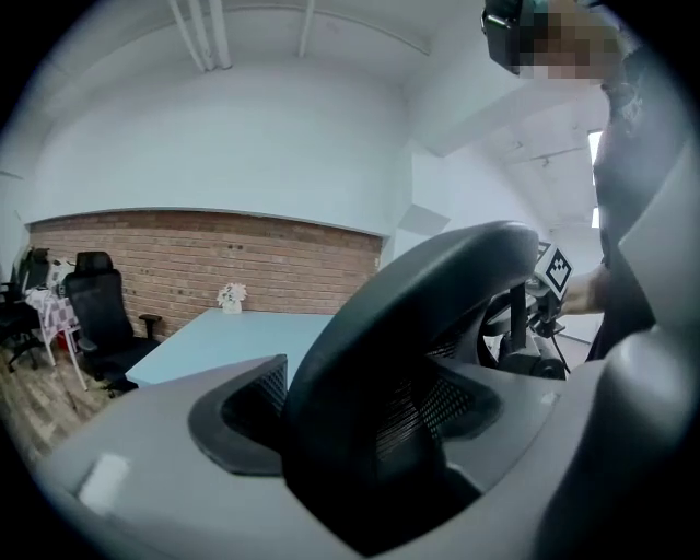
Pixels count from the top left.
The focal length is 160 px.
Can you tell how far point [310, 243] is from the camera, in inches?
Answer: 46.3 in.
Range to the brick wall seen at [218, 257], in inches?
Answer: 38.5 in.
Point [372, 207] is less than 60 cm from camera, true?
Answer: No.
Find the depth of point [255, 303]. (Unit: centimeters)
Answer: 109.8 cm.
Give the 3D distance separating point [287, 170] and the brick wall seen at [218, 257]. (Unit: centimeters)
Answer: 76.9 cm.
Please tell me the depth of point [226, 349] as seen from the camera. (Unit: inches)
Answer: 23.5 in.
